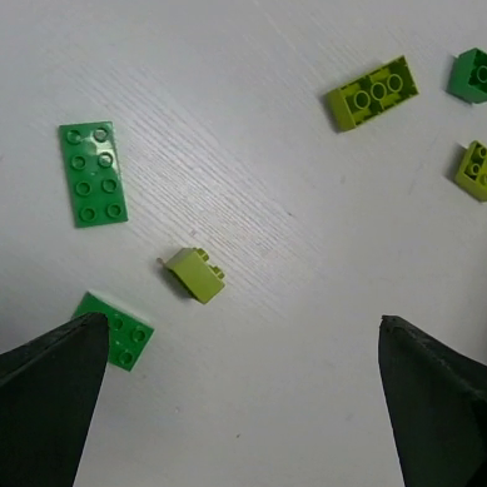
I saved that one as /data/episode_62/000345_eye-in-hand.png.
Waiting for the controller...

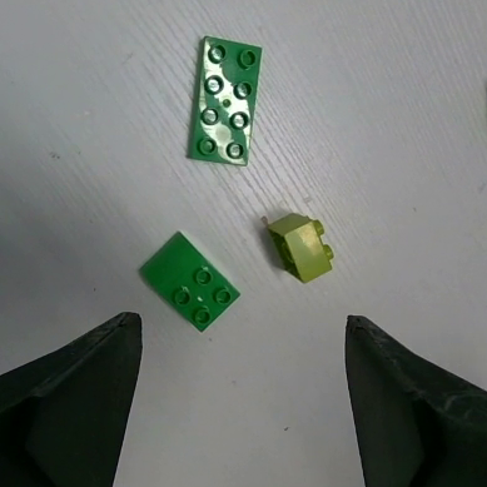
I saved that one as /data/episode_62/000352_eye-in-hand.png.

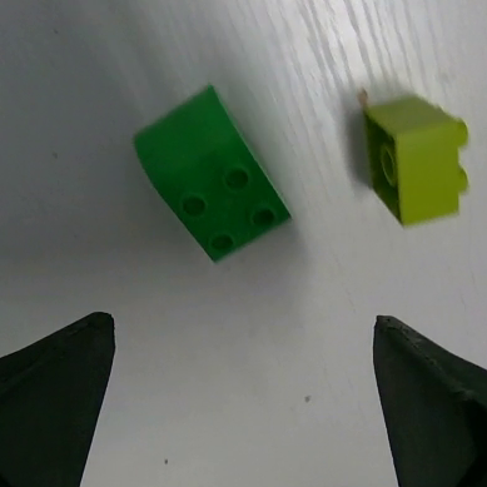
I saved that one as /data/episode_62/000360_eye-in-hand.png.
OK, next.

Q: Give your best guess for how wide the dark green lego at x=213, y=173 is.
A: 3cm
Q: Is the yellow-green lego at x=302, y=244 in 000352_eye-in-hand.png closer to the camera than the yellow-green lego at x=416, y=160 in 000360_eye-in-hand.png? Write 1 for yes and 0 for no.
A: 0
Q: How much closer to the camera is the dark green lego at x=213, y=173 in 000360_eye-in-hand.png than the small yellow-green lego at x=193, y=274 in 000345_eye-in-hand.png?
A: 16cm
